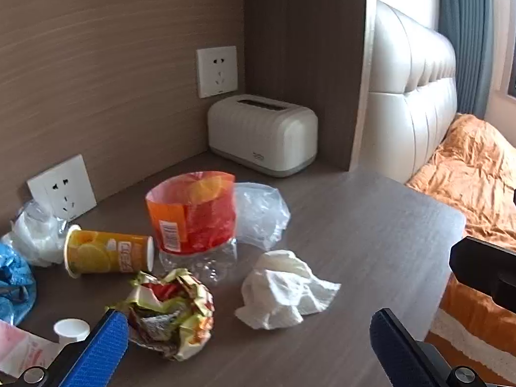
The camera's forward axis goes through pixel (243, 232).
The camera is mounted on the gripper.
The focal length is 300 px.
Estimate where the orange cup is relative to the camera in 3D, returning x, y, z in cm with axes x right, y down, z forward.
(-13.4, 2.1, 27.4)

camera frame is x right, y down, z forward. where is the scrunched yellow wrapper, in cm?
(-5.1, 6.0, 20.3)

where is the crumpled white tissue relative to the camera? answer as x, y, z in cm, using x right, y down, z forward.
(3.1, 4.6, 22.9)

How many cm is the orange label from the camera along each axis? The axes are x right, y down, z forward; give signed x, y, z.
(-3.9, -1.5, 23.3)

